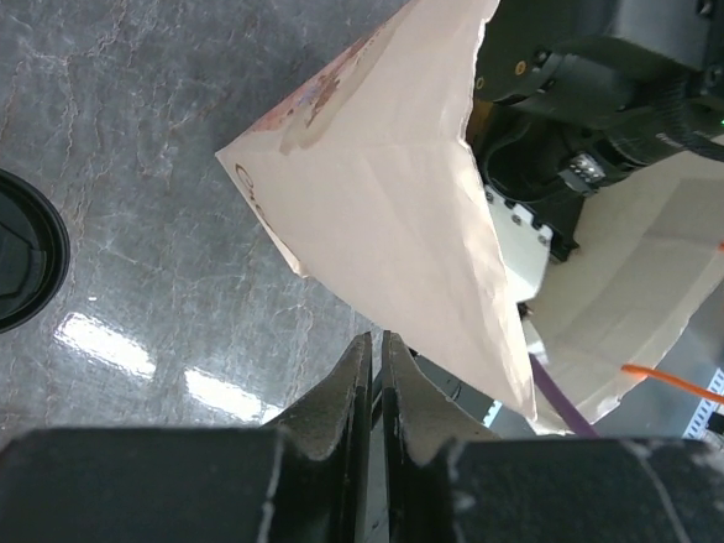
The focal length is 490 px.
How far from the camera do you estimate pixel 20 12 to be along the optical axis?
1.011 ft

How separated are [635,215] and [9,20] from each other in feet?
1.273

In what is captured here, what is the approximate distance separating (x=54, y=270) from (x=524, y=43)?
24.0cm

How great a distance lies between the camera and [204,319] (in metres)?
0.378

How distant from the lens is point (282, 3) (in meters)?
0.369

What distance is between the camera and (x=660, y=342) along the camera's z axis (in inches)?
8.68

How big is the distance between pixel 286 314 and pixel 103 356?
0.136m

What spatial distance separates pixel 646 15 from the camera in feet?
0.431

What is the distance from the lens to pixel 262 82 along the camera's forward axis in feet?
1.217

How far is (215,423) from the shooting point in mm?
393

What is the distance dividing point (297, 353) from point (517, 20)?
31.7 cm

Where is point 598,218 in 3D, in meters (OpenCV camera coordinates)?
(0.134, -0.030, 0.269)

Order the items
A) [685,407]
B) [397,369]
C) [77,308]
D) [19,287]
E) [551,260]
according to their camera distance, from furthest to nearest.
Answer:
[685,407], [77,308], [551,260], [19,287], [397,369]

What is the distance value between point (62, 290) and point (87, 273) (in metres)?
0.019

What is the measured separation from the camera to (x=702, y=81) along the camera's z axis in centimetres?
14.2

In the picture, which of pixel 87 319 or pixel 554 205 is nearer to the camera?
pixel 554 205

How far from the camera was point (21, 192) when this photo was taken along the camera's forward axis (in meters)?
0.241

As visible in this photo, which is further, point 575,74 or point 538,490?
point 575,74

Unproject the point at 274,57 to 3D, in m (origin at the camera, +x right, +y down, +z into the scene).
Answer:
(-0.066, -0.162, 0.372)

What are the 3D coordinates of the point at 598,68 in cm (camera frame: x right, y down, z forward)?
(7.4, -6.4, 15.0)

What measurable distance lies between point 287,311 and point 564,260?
0.225 m

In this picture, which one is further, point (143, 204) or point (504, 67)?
point (143, 204)

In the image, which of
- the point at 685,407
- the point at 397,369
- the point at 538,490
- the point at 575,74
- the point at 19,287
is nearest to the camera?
the point at 538,490
